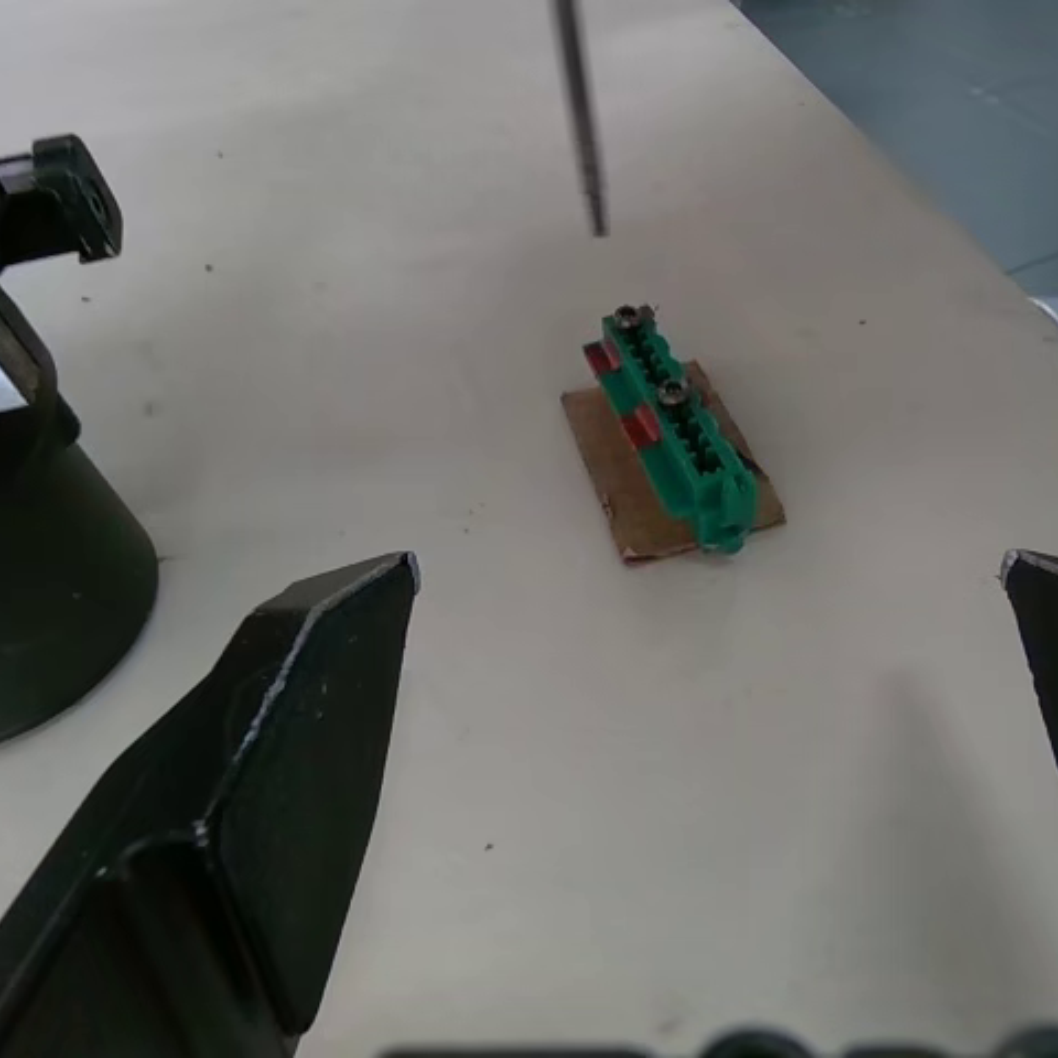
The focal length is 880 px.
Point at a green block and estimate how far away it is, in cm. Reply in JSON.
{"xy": [702, 483], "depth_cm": 12.9}
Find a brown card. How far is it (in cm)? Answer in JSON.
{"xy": [649, 534], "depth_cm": 13.9}
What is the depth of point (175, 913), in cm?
5.8
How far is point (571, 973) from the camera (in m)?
0.10
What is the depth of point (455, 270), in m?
0.19
